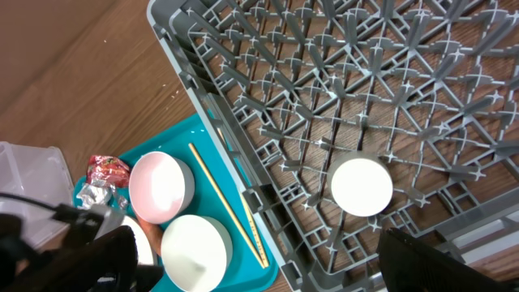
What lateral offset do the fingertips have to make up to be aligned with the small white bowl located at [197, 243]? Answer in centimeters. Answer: Estimate: 9.6 centimeters left.
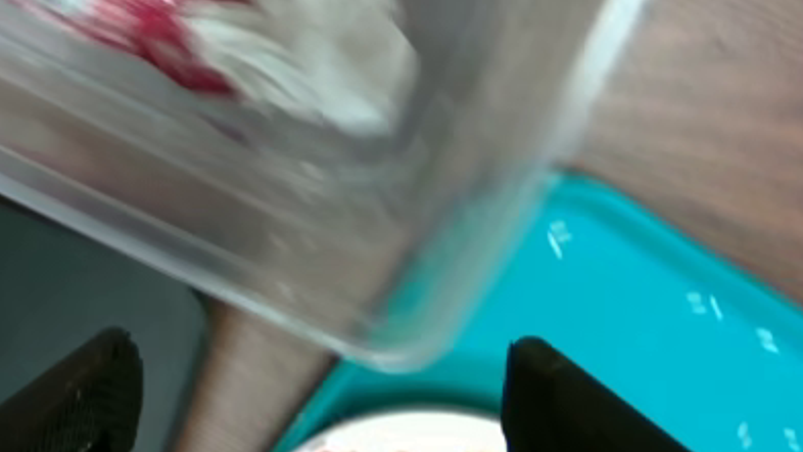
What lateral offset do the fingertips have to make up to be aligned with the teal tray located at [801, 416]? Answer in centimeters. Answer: Estimate: 19.6 centimeters right.
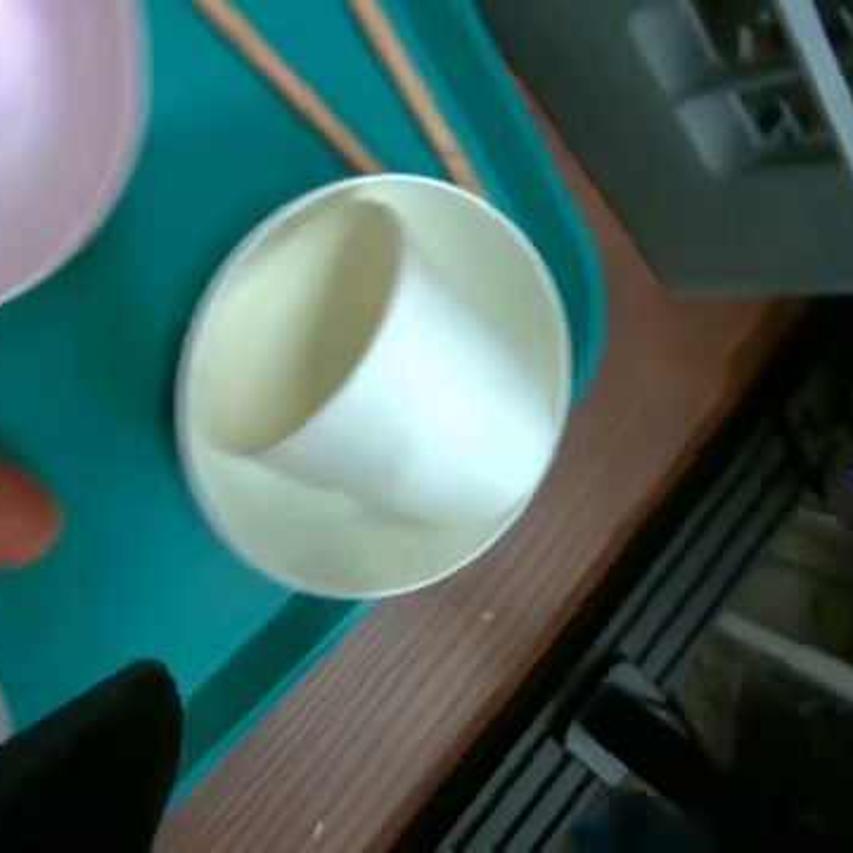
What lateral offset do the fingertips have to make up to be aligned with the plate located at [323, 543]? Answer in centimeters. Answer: Estimate: 4.0 centimeters left.
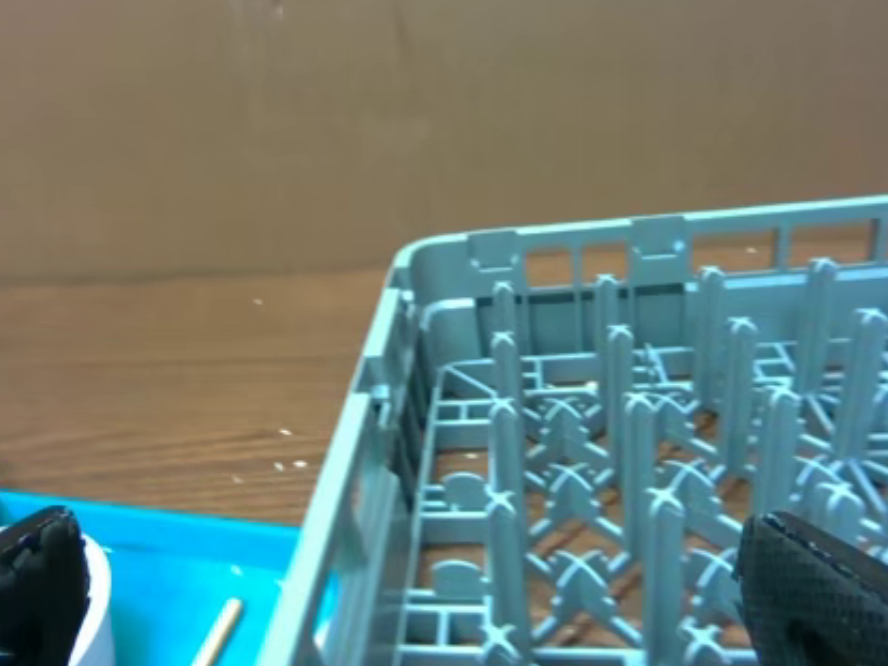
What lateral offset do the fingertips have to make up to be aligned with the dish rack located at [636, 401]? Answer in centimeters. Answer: Estimate: 8.4 centimeters right.
